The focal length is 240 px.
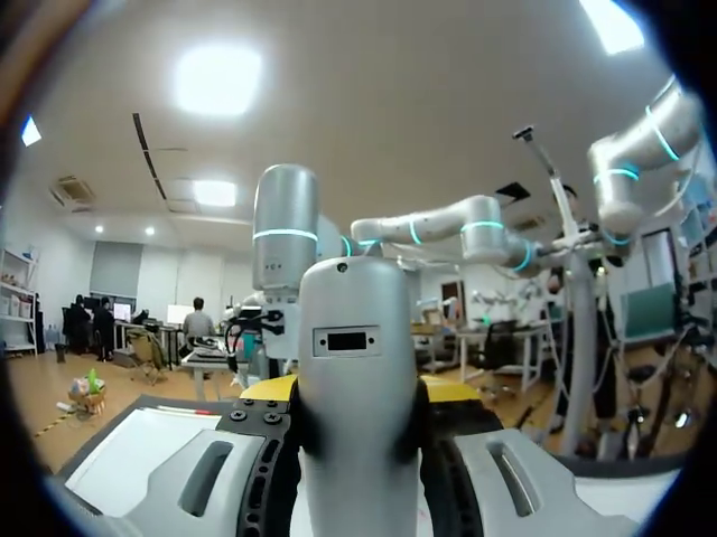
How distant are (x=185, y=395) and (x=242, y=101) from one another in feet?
10.519

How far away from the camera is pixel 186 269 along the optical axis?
389.9 centimetres

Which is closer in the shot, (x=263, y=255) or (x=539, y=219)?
(x=263, y=255)

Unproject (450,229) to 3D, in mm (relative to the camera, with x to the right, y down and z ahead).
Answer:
(245, -133, 631)

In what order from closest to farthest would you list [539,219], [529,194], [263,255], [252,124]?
[263,255]
[252,124]
[529,194]
[539,219]

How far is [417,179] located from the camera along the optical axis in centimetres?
269.4

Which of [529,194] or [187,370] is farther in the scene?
[187,370]

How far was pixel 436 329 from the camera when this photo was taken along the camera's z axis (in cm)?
416.7

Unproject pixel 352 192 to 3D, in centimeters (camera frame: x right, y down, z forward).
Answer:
(-15.8, -111.8, 301.7)

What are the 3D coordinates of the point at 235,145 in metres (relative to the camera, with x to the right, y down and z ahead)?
(-1.287, -1.316, 1.860)

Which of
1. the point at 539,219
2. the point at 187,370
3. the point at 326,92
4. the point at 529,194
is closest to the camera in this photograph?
the point at 326,92

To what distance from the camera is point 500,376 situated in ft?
9.383

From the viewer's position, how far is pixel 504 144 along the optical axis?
184.5 cm

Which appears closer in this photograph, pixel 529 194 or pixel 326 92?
pixel 326 92

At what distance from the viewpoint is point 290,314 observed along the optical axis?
30.1cm

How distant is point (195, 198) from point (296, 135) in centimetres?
190.7

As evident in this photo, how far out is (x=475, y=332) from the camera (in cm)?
301.6

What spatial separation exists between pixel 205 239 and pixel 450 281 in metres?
5.652

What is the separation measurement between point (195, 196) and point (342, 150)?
7.132 feet

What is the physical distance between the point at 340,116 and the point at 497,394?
3.304 meters

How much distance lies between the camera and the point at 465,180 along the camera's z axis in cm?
262.3

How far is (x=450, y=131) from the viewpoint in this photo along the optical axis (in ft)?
5.962

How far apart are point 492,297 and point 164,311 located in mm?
6047
